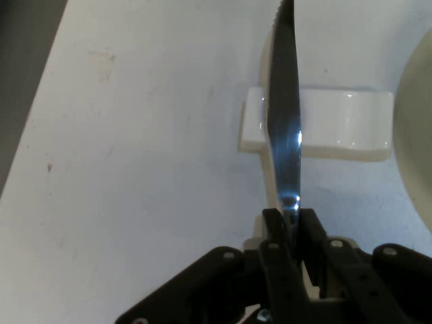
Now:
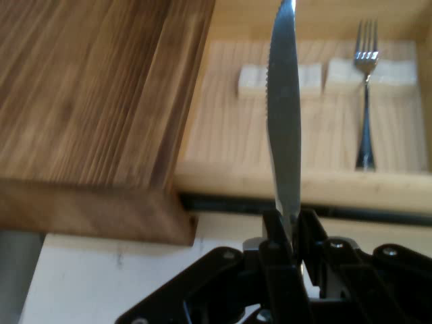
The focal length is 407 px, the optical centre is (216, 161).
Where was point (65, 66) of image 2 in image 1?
out of view
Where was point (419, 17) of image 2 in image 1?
out of view
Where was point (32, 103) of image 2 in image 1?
out of view
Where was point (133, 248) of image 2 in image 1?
out of view
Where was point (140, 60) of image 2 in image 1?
out of view
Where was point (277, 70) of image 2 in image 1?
moved
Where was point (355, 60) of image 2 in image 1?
out of view
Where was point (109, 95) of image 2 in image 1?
out of view
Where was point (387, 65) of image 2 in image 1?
out of view
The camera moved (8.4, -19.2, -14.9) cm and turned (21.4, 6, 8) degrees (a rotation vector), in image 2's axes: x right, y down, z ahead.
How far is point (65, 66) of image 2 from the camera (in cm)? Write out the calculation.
Match in image 1: out of view, so can't triangulate
Depth by eye ≈ 46.0 cm
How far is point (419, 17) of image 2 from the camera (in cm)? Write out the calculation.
Match in image 1: out of view, so can't triangulate
Depth by eye ≈ 52.2 cm
